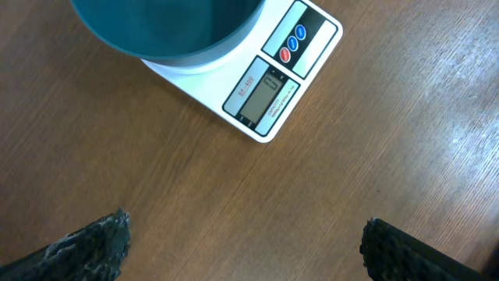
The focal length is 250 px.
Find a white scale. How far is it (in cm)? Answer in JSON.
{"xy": [250, 86], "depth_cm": 26.4}
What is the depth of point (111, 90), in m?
0.297
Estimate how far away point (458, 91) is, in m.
0.268
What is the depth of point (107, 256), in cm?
8.2
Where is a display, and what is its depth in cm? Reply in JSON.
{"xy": [269, 86], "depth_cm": 26.5}
